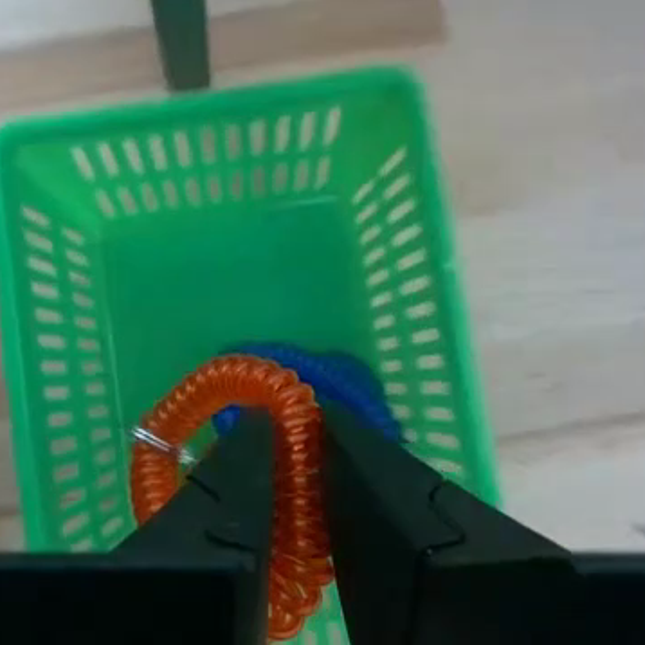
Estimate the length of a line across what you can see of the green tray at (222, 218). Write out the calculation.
True size ≈ 11.0 cm
Edges: (3, 339), (457, 282)
Size in pixels = √((457 − 3)² + (339 − 282)²) = 458 px
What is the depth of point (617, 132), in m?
0.198
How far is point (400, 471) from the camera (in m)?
0.078
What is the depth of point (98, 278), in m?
0.194
